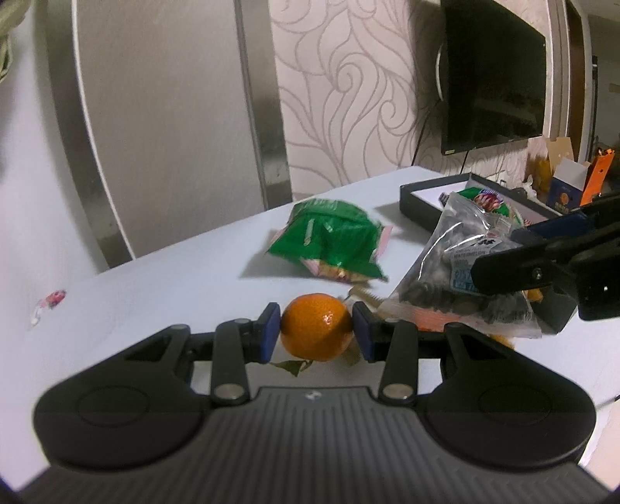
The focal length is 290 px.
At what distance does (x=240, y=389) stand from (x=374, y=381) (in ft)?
0.554

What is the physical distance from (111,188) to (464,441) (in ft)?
1.721

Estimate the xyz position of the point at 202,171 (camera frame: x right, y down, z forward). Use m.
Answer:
(-0.194, -0.116, 0.463)

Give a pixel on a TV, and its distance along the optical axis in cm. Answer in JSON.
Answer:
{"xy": [492, 73], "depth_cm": 67.6}

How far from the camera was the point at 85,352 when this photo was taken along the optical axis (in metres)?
0.222

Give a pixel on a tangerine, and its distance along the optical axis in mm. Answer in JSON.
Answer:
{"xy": [316, 331], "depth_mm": 137}

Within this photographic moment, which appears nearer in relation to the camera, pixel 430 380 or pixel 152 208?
pixel 430 380

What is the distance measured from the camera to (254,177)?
516 mm

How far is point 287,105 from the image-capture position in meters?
0.537

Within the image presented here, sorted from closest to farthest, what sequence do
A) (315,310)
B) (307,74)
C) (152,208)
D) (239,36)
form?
(315,310), (239,36), (152,208), (307,74)

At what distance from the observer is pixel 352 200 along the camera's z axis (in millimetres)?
480

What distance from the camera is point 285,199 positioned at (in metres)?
0.556

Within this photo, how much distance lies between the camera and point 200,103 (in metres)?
0.411

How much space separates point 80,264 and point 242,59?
50.1 cm

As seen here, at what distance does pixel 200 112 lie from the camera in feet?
1.367

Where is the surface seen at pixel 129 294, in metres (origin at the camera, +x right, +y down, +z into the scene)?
(-0.236, 0.072, 0.307)

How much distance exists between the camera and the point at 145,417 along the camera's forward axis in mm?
45

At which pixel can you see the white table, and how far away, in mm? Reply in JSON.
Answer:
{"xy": [162, 294], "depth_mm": 307}

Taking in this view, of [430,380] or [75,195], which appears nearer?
[430,380]

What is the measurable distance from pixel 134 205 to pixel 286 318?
0.417 meters
